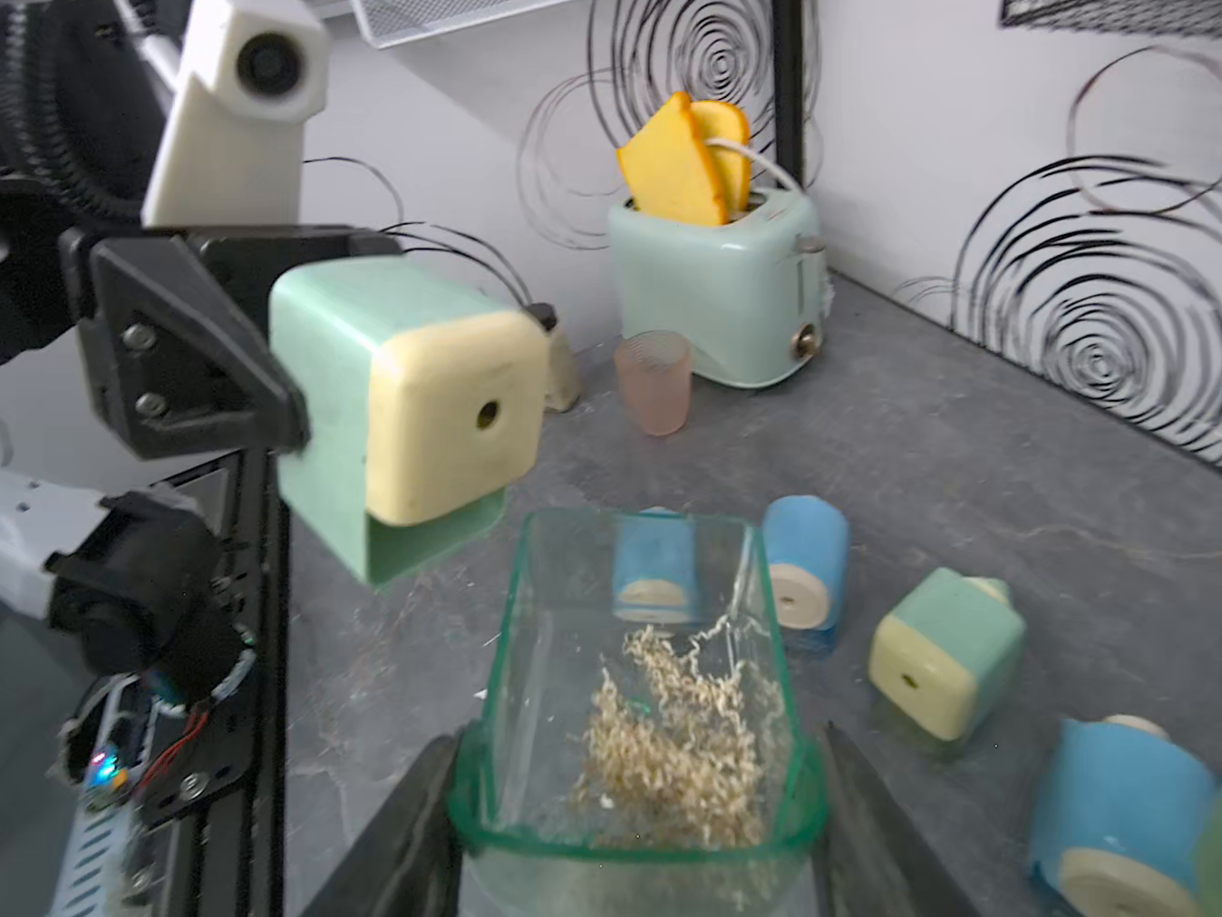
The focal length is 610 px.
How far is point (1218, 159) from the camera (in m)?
0.440
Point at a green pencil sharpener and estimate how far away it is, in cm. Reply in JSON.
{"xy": [414, 366], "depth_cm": 14.5}
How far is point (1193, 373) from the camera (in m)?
0.501
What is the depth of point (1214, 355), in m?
0.485
